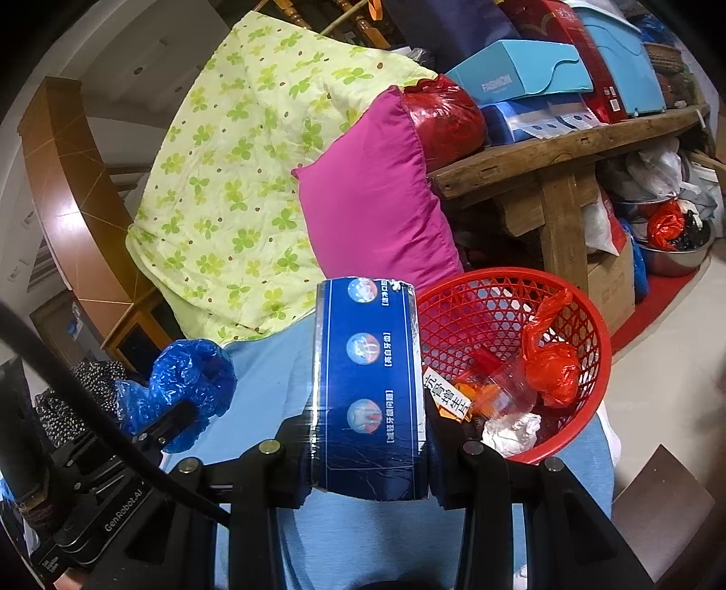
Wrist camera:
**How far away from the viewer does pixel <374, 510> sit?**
27.9 centimeters

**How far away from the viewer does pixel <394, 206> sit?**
30.4 centimeters

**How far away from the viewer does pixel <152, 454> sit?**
11.1 centimeters

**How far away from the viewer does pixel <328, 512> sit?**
30.0 centimeters

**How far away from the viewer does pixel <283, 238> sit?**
105.0 centimeters

